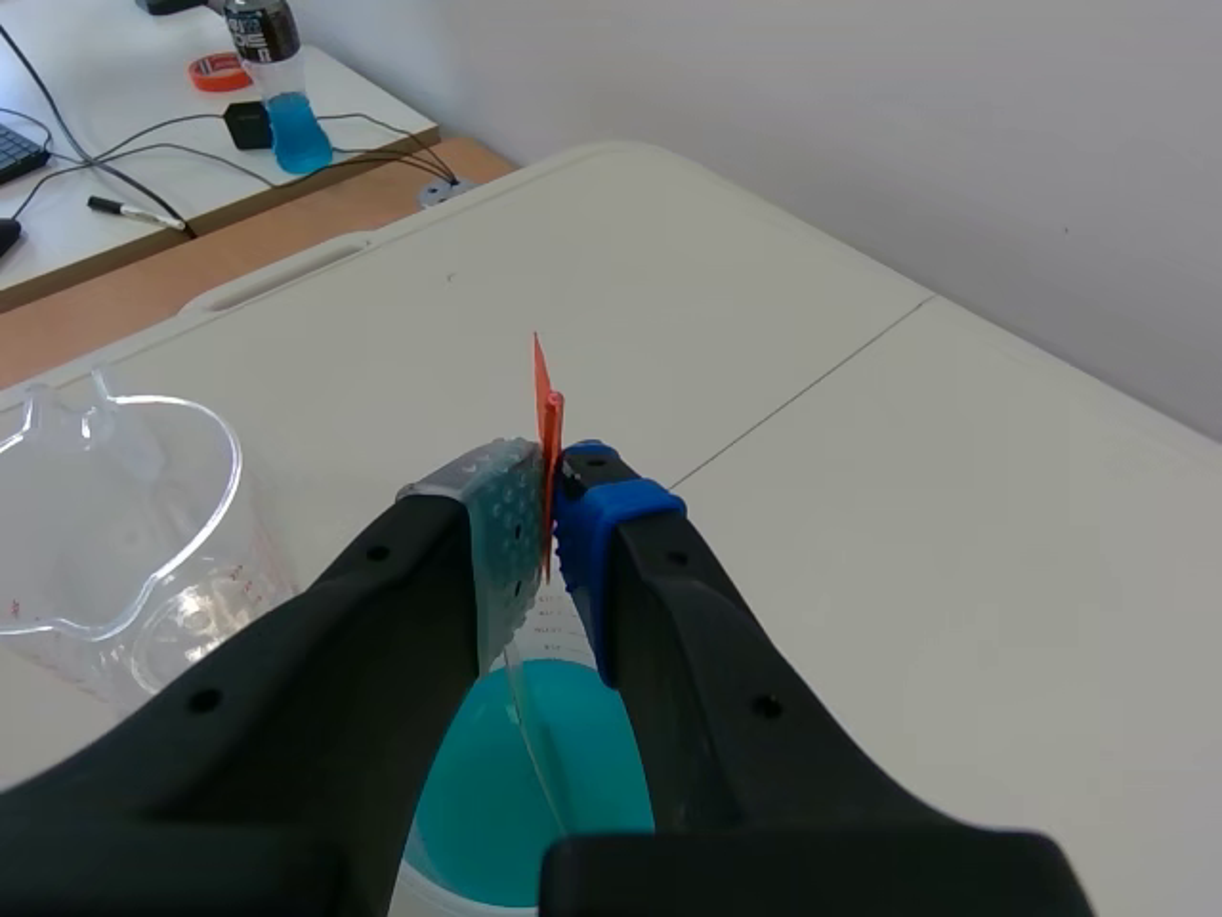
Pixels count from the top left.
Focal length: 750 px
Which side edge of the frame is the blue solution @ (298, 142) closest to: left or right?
left

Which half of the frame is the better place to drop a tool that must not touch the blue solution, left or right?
right

